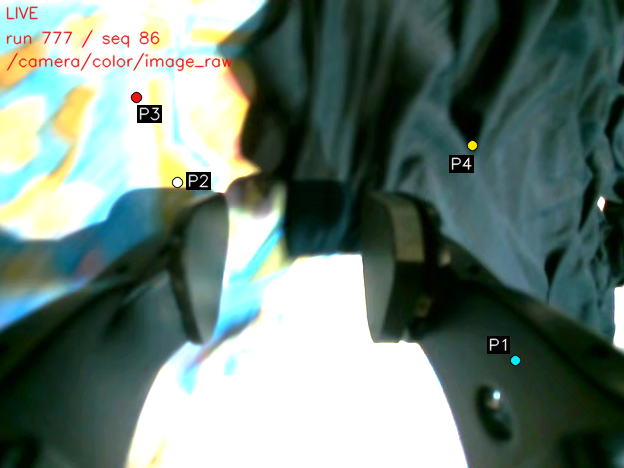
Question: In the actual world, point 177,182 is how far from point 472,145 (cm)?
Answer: They're about 15.3 centimetres apart.

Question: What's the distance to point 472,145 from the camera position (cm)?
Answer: That's 18.7 centimetres.

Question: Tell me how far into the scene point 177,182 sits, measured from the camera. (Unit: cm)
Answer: It's about 10.3 centimetres away.

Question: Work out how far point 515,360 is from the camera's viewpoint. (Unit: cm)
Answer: Depth: 6.4 centimetres.

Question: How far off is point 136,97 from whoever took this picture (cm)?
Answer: Roughly 9.2 centimetres.

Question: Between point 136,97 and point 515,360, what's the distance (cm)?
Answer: The distance is about 10.6 centimetres.

